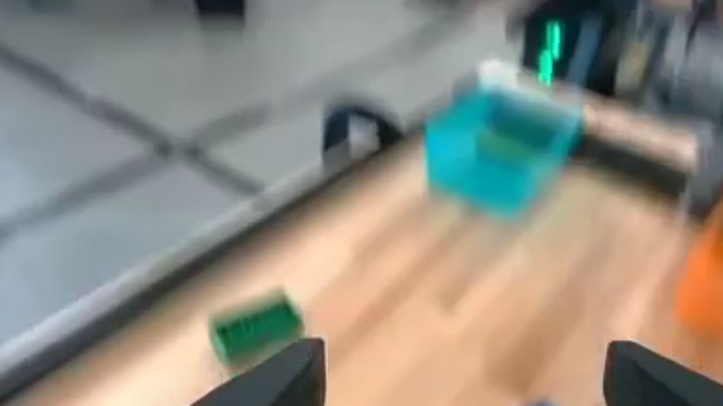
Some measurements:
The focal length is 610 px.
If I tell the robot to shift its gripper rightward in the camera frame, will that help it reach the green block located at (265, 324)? no
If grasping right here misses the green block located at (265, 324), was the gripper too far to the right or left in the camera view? right
